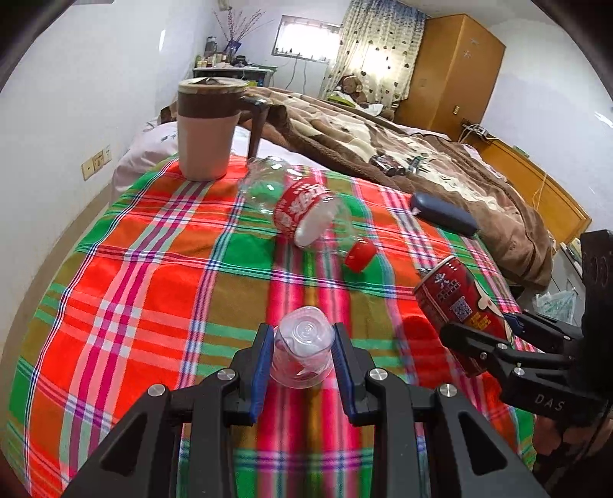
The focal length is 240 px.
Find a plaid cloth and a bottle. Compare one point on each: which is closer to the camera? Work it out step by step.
Plaid cloth: pixel (171, 284), depth ≈ 15.9 cm
Bottle: pixel (299, 204), depth ≈ 19.0 cm
Comparison: 15.9 < 19.0
Closer: plaid cloth
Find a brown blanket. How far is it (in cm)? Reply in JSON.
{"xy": [333, 144], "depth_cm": 62.6}
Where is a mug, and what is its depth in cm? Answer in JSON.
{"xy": [209, 108], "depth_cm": 20.1}
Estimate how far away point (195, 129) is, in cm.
21.8
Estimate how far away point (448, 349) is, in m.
0.175
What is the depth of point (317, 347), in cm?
10.1
